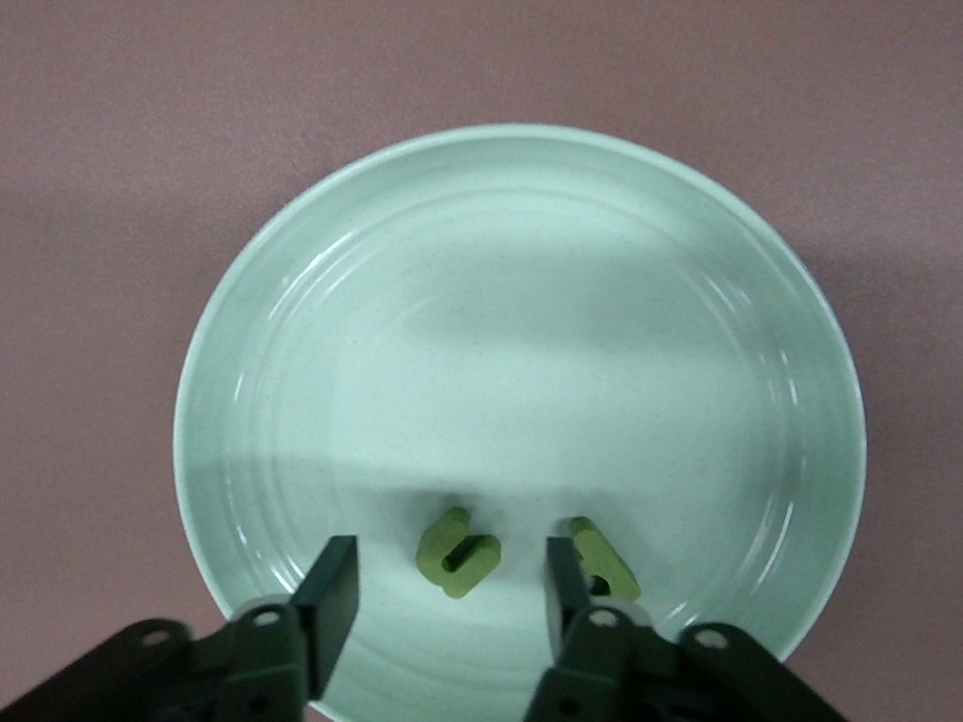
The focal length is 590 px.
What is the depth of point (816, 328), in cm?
15.6
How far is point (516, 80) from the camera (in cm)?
17.1
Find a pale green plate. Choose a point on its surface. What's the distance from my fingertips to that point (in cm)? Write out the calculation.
Where the fingertips would meet: pixel (449, 587), depth: about 16.4 cm
Pale green plate: pixel (533, 327), depth: about 18.2 cm
Ahead = object depth - fingertip depth = 18.2 - 16.4 = 1.8 cm
Right of the fingertips: about 2.5 cm
Down from the fingertips: about -7.5 cm
Distance = sqrt(ahead^2 + right^2 + down^2) = sqrt(1.8^2 + 2.5^2 + (-7.5)^2) = 8.1 cm
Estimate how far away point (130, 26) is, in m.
0.17
